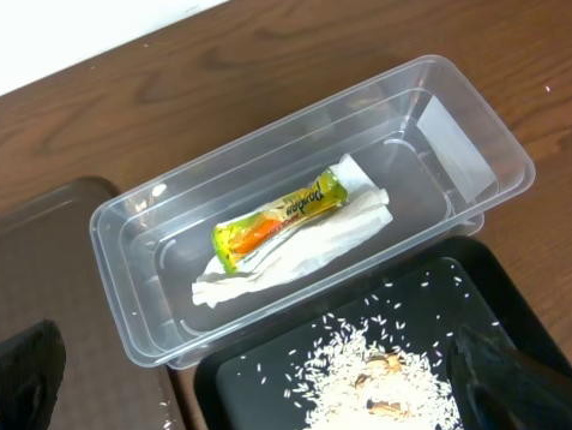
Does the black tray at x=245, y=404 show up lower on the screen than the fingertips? Yep.
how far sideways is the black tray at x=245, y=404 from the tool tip Approximately 0.6cm left.
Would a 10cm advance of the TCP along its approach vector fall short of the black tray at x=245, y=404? yep
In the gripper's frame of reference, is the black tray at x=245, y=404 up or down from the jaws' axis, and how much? Approximately 22.1cm down.
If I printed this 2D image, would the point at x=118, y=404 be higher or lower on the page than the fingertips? The point at x=118, y=404 is lower in the 2D image.
